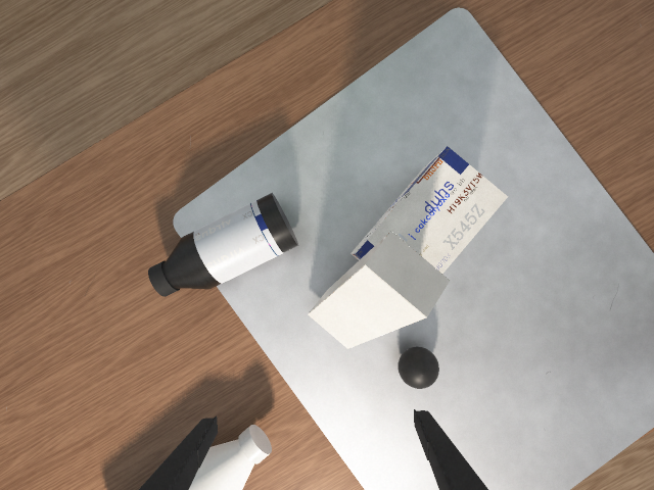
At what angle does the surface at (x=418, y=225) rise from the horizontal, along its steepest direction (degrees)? Approximately 0°.
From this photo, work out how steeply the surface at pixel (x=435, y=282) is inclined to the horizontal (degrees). Approximately 27°.
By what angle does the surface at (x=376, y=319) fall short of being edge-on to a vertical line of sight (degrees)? Approximately 27°.
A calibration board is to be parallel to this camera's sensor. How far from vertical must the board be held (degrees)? Approximately 89°.
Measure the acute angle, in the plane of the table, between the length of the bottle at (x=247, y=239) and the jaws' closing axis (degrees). Approximately 24°.
